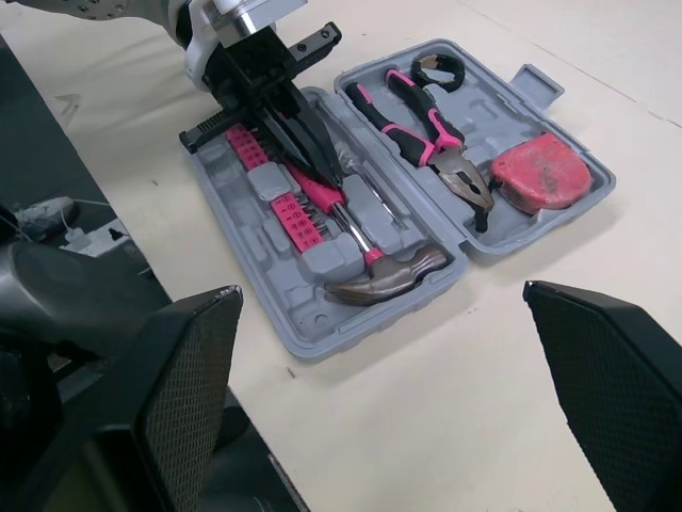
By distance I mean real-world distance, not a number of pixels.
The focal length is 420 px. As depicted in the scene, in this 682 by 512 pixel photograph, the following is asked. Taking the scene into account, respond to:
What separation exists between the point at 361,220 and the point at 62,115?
0.286 meters

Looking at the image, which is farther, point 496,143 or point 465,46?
point 465,46

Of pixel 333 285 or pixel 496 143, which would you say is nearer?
pixel 333 285

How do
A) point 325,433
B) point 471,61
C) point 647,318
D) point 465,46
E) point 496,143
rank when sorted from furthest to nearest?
point 465,46, point 471,61, point 496,143, point 325,433, point 647,318

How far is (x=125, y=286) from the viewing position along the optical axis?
0.403 meters

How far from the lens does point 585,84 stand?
381 millimetres

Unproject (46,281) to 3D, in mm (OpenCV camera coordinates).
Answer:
(-241, 18, 338)

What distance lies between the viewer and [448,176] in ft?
0.962

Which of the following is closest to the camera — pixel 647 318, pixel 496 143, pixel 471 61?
pixel 647 318

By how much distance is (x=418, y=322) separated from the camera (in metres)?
0.257

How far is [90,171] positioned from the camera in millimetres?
326

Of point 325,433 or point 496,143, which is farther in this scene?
point 496,143

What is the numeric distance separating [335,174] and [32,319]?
0.858ft

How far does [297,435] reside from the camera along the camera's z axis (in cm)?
22.4

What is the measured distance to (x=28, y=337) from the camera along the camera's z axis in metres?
0.324

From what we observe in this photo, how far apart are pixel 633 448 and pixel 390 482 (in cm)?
17.1

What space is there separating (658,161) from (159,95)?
16.66 inches

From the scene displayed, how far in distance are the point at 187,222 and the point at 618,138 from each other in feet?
1.145

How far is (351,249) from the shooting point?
0.869 feet

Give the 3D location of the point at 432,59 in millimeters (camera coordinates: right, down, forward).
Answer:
(79, -175, 366)

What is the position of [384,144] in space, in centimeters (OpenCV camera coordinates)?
(3.1, -8.4, 30.9)

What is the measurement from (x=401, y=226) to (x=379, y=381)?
99mm

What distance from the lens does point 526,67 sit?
1.074 feet
